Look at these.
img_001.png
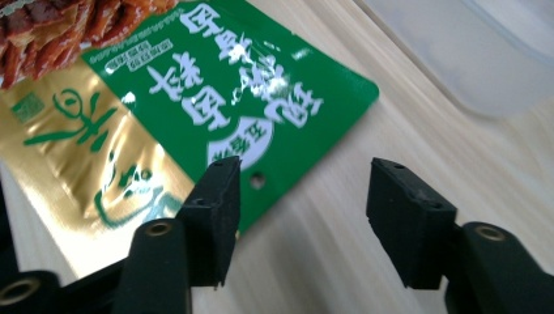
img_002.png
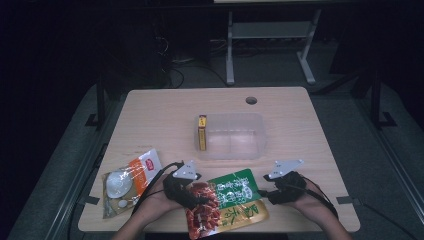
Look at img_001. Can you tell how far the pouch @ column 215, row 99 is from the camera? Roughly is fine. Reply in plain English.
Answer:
Close to 15 cm.
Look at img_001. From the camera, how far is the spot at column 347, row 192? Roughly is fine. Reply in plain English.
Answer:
That's 14 cm.
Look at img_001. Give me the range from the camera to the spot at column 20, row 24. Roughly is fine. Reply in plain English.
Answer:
Around 15 cm.
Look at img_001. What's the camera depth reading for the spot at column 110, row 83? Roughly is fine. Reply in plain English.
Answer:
Estimated at 16 cm.
